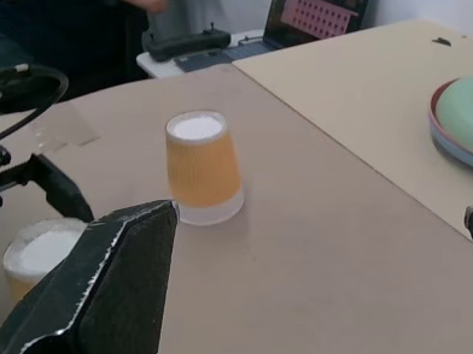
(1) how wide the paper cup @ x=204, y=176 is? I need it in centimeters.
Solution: about 6.2cm
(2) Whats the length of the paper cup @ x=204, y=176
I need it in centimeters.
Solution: about 10.1cm
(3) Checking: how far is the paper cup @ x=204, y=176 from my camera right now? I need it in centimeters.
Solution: about 41.3cm
